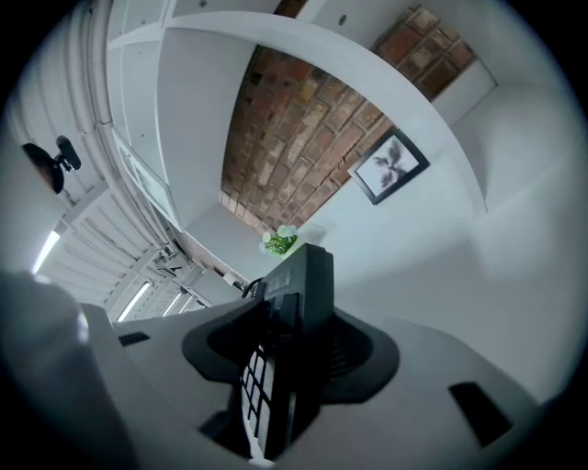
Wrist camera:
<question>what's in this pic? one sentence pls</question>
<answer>A tilted fisheye view from a gripper with dark fingers, showing a keyboard, white surfaces, a brick wall section, a framed picture of a dark plant-like shape, a small green plant and a ceiling with strip lights.</answer>
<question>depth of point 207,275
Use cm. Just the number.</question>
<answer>231.0</answer>
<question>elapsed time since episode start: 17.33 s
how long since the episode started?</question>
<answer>It's been 17.33 s since the episode started.</answer>
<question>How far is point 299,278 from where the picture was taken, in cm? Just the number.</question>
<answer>9.4</answer>
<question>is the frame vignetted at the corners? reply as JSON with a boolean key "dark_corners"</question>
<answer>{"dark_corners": true}</answer>
